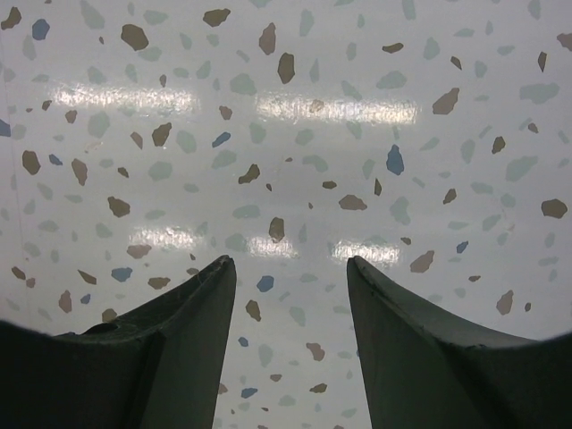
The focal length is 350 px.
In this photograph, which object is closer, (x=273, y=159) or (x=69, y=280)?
(x=273, y=159)

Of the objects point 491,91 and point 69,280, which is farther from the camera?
point 69,280

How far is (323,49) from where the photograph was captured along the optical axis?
24.6 cm

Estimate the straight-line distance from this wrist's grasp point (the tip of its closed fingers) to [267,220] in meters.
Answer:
0.13

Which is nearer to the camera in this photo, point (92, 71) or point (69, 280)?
point (92, 71)

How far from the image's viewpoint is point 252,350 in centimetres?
29.9

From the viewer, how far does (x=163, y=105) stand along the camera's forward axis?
26.1 cm

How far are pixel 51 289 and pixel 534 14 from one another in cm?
42.4

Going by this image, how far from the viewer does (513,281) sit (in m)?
0.27

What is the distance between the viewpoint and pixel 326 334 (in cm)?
29.2

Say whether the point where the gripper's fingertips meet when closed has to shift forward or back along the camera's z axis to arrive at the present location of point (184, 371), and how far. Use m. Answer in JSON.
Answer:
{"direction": "back", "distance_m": 0.068}

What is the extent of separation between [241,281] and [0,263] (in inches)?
8.23

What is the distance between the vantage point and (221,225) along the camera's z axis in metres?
0.28

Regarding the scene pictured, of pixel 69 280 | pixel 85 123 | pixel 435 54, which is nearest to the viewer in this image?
pixel 435 54

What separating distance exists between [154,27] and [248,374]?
28.5 cm

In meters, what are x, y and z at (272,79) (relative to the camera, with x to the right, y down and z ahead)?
(-0.015, -0.101, 0.253)

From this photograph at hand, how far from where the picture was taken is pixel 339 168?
263 millimetres

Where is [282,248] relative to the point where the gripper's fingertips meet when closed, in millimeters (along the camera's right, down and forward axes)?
(-7, 5, 129)

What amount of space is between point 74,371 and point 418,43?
0.879 feet

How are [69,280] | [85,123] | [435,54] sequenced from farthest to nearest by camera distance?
[69,280], [85,123], [435,54]

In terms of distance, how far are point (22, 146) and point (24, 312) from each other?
14.5cm

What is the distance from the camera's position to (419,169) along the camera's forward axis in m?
0.26

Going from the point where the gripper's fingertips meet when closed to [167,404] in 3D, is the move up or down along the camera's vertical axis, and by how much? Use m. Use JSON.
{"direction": "down", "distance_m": 0.020}

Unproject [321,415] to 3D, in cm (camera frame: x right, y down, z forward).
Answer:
(2.5, 17.2, 30.8)

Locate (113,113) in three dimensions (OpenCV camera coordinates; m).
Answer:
(-0.137, -0.081, 0.265)

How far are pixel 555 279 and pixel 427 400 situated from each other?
27.3 cm

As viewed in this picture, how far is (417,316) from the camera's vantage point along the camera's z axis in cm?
8.2
